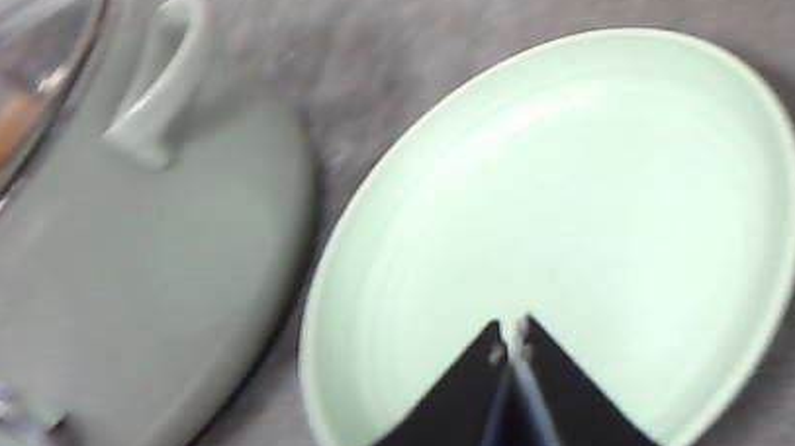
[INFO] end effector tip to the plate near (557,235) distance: 20.5 centimeters
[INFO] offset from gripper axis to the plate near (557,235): 1.7 centimeters to the right; 7.3 centimeters down
